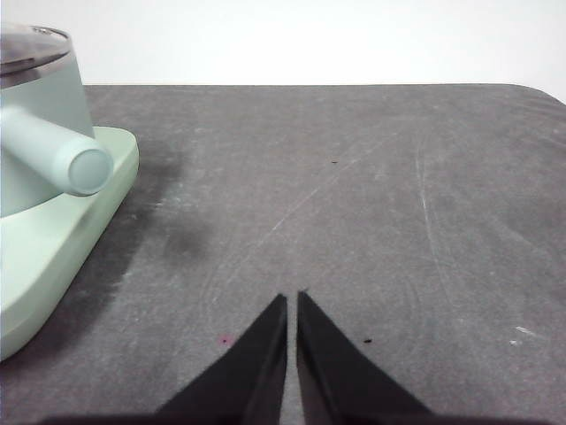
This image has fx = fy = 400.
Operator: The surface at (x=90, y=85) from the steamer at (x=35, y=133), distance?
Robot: 20.6 inches
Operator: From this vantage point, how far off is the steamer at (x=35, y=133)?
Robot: 8.6 inches
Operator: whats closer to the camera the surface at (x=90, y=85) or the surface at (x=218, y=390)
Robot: the surface at (x=218, y=390)
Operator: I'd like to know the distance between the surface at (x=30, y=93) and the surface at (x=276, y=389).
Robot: 9.7 inches
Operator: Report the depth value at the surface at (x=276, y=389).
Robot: 3.8 inches
